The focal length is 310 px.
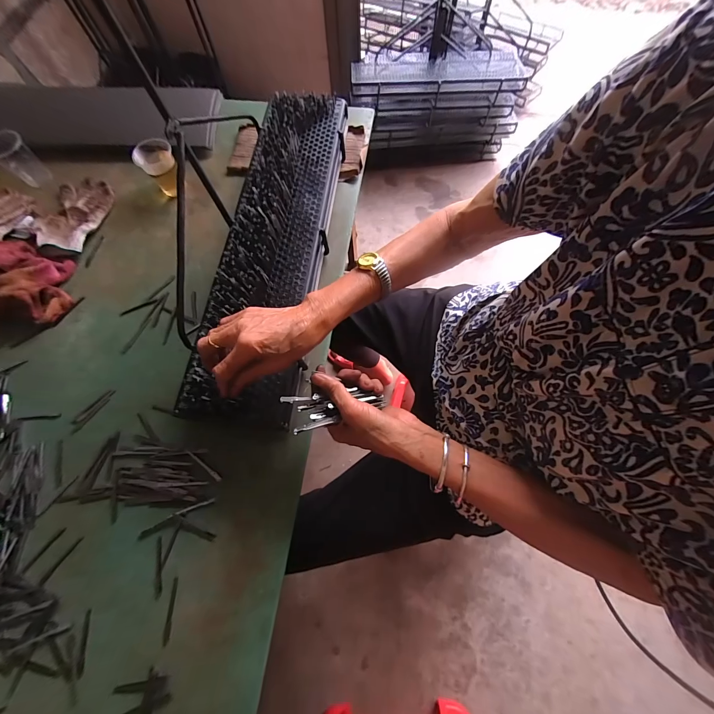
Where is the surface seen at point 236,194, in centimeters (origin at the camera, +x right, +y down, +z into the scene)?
(-24.7, -33.3, 63.6)

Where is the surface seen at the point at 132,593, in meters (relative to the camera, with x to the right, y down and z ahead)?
(-0.279, 0.294, 0.385)

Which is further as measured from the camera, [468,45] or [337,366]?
[468,45]

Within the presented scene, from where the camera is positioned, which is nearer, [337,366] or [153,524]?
[153,524]

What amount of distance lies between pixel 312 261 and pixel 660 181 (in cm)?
38.3

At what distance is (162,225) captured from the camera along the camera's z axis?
58.7 cm

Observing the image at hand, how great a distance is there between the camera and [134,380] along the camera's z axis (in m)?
0.481

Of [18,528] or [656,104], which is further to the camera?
[18,528]

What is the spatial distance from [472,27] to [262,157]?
4.929ft

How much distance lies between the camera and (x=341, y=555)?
492 millimetres

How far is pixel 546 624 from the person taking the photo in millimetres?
852

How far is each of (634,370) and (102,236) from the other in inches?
31.43

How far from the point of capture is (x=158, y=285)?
55.1 centimetres

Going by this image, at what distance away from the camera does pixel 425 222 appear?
0.397m

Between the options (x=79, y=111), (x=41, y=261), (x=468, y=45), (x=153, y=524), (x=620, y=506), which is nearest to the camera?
(x=620, y=506)

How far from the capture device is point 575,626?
0.851 m

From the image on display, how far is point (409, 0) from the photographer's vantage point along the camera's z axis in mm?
1482

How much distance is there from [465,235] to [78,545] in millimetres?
637

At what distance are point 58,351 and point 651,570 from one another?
0.787 meters

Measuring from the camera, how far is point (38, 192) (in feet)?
2.072

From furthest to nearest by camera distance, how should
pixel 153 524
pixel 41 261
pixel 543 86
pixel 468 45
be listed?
pixel 543 86
pixel 468 45
pixel 41 261
pixel 153 524

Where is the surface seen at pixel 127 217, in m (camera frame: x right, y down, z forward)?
(-0.437, -0.265, 0.590)

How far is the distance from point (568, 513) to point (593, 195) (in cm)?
27.9
